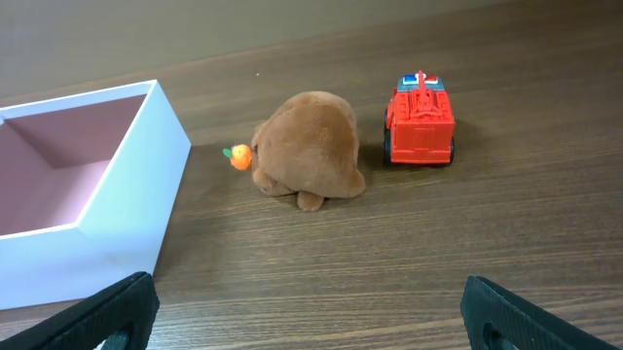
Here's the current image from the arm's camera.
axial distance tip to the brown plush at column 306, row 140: 0.17 metres
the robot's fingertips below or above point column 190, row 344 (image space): above
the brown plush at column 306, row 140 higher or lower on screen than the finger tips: higher
